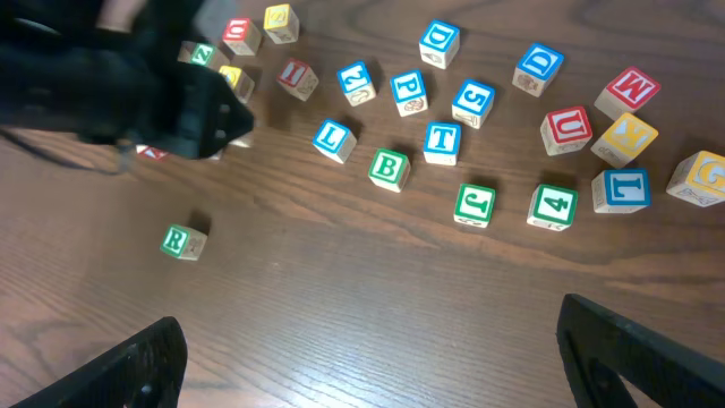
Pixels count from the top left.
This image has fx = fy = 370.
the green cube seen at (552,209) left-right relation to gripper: right
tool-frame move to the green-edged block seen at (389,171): 0.027 m to the right; 0.046 m down; 0.253 m forward
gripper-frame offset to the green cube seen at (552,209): 0.158 m to the right; 0.059 m down; 0.201 m forward
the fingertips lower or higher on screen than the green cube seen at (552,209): lower
